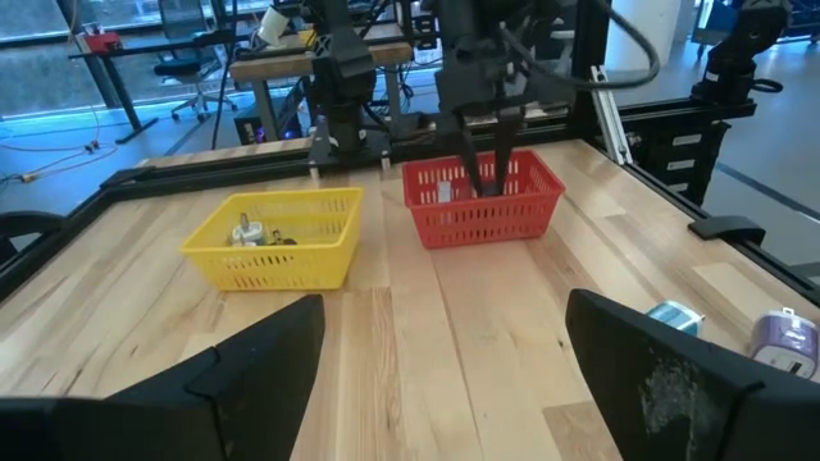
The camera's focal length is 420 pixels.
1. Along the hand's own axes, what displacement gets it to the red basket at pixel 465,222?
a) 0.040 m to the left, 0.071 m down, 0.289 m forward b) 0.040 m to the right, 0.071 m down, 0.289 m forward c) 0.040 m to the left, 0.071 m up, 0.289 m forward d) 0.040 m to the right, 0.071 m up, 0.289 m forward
b
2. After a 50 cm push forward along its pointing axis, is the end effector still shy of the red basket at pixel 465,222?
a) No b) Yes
a
